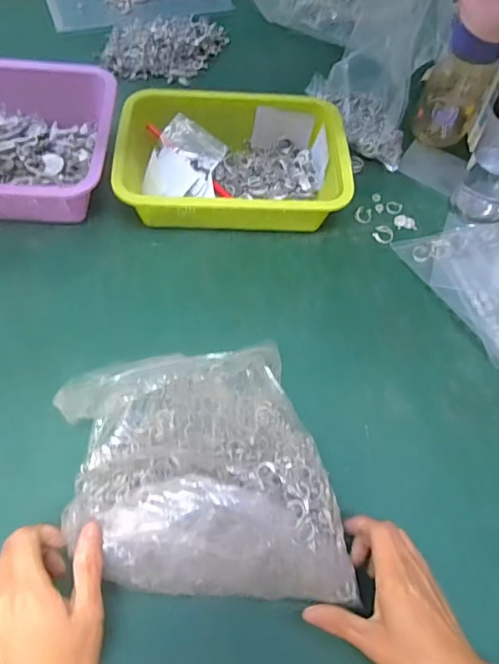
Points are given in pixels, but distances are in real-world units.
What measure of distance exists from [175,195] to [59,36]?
446 mm

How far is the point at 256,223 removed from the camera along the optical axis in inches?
23.21

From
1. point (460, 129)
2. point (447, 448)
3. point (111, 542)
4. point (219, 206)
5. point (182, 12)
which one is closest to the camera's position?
point (111, 542)

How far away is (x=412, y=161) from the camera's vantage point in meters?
0.71

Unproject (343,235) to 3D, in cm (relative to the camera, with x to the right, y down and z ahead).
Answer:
(11.6, -12.0, 62.4)

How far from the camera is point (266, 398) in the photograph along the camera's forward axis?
47.9 cm

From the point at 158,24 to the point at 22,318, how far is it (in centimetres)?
54.9

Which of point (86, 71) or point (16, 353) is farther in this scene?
point (86, 71)

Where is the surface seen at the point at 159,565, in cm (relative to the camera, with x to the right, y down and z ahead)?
(-6.2, 16.1, 34.5)

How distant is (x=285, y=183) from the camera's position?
63.1 centimetres

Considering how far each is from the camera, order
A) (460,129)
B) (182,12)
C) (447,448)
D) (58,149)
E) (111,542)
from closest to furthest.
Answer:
(111,542) < (447,448) < (58,149) < (460,129) < (182,12)

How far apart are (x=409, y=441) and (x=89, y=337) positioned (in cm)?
34.4

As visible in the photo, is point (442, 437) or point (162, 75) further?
point (162, 75)

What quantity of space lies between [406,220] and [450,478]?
0.33 m

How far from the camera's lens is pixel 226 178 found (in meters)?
0.64

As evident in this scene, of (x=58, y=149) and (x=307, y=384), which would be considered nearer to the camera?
(x=307, y=384)

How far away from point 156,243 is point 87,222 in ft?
0.30

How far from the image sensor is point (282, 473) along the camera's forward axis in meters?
0.38

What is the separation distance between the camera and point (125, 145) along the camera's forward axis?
0.58 m

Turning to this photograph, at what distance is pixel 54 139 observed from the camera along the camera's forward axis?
64.6cm

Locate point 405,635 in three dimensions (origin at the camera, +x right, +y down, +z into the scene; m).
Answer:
(0.103, 0.201, 0.333)

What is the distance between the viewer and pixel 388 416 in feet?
1.65

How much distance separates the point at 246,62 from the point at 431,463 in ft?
2.19
